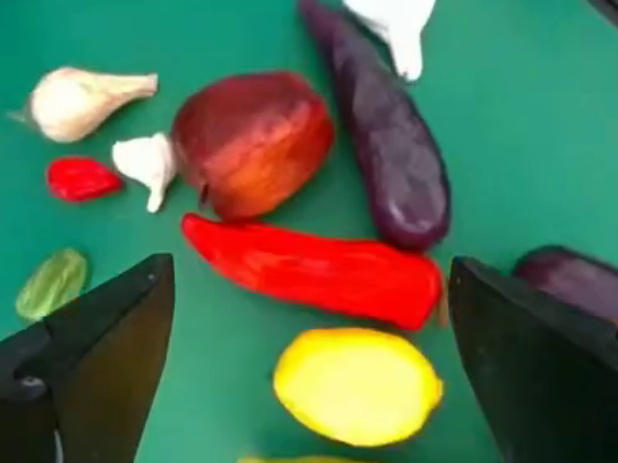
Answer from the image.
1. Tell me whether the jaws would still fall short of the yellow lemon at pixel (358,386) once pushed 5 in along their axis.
no
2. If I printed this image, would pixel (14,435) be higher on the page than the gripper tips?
no
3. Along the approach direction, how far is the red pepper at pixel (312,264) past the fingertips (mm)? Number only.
121
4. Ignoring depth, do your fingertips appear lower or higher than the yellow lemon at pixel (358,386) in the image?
higher
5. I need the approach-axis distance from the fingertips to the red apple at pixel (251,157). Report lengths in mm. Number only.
133
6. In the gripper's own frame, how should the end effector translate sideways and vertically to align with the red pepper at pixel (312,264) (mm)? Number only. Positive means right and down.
(9, 63)
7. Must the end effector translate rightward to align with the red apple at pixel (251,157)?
no
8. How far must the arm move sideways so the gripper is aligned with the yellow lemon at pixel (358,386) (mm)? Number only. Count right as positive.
25
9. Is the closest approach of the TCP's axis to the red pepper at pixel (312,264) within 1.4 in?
no
